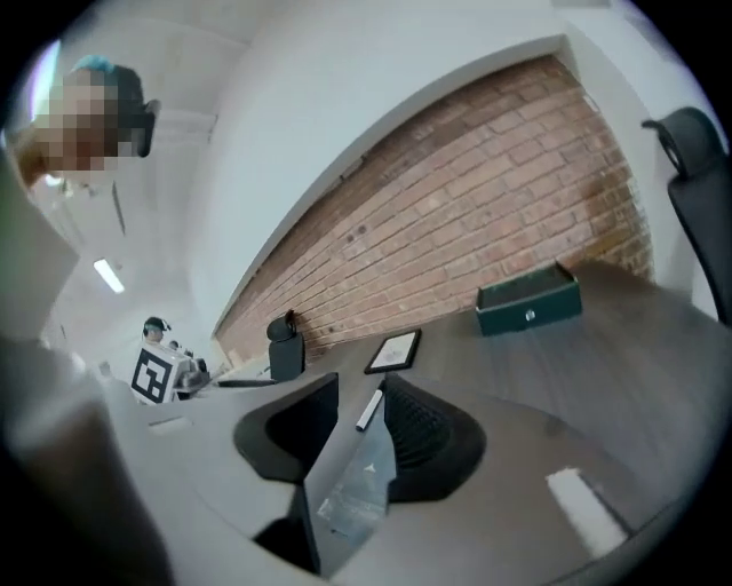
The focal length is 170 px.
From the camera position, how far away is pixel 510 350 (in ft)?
0.929

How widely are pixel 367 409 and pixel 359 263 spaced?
0.549m

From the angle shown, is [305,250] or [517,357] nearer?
[517,357]

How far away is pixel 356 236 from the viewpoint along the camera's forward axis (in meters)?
0.702

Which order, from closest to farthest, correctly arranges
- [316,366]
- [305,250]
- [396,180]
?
[396,180] < [316,366] < [305,250]

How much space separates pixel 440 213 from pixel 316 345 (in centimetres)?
101.0

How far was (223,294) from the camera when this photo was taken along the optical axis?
1.447 metres

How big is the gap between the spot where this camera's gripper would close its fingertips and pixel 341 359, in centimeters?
64.5

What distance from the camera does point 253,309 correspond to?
1.440 meters

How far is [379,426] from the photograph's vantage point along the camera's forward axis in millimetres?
280

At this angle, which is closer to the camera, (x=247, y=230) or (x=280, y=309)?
(x=247, y=230)

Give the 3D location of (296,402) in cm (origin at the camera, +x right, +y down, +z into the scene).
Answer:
(-2.9, 4.9, 6.3)

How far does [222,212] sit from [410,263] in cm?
138.2

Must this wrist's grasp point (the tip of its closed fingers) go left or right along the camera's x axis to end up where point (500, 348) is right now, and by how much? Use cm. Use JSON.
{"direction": "right", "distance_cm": 30.1}

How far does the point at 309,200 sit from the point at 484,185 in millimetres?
661

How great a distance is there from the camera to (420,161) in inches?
19.39

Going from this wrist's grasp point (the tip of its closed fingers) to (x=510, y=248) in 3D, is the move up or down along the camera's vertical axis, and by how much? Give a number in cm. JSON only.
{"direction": "up", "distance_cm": 18.1}

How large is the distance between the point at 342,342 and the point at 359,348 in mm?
222

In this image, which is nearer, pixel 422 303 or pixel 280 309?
pixel 422 303

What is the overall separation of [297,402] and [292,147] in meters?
0.842

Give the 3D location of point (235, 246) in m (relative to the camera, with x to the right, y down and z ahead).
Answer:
(-0.914, -0.300, 1.021)

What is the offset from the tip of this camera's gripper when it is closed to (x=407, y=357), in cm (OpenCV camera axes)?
(12.6, 13.9, 35.1)

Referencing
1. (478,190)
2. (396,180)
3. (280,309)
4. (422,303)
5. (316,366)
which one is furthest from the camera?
(280,309)

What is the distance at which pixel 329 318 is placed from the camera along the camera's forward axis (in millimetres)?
931

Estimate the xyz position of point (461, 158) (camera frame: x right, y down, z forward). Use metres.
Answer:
(0.306, -0.417, 0.428)

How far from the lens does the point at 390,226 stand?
0.619 m

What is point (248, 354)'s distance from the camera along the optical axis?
2.015 metres
